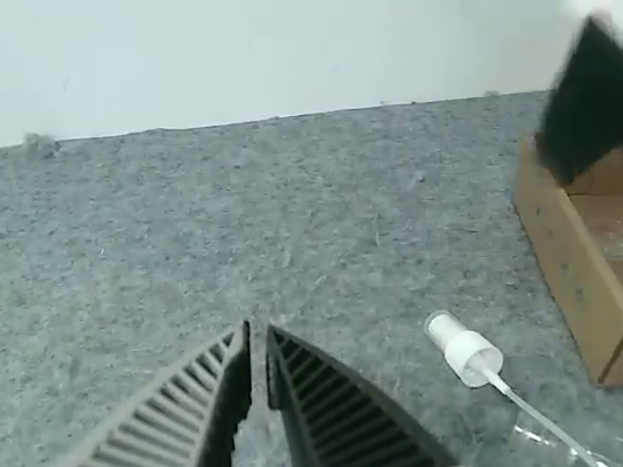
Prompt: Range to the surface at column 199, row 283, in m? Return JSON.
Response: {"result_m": 0.413}

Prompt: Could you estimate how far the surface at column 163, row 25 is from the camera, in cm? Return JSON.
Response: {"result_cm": 55.8}

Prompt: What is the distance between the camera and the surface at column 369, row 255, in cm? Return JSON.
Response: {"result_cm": 42.4}

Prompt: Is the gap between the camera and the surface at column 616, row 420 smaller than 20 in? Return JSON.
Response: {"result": true}

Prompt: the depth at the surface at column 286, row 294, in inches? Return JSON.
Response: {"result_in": 15.7}

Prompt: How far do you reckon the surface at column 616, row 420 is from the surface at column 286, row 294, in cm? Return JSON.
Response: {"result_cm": 22.3}

